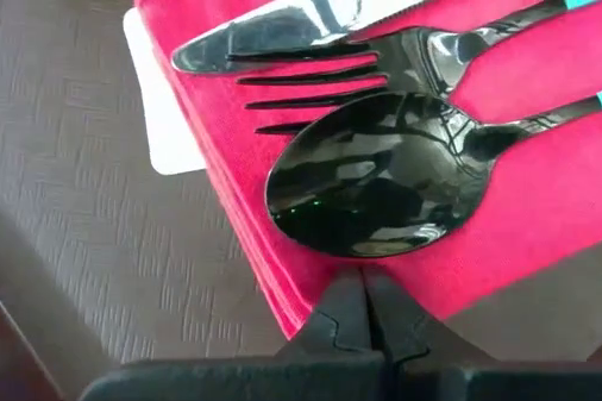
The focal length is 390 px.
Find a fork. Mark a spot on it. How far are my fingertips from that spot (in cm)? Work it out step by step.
Where the fingertips would meet: at (367, 284), depth ≈ 11.0 cm
Fork: at (426, 55), depth ≈ 10.9 cm
Forward = object depth - fingertip depth = 10.9 - 11.0 = -0.1 cm
Right of the fingertips ≈ 1.7 cm
Down from the fingertips ≈ -6.5 cm
Total distance = √(forward² + right² + down²) = √((-0.1)² + 1.7² + (-6.5)²) = 6.7 cm
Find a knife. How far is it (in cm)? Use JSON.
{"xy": [290, 24], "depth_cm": 10.8}
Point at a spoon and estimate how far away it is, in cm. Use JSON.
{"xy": [378, 183], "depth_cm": 10.4}
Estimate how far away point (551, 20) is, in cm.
11.0
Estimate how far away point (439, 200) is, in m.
0.105
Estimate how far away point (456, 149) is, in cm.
10.6
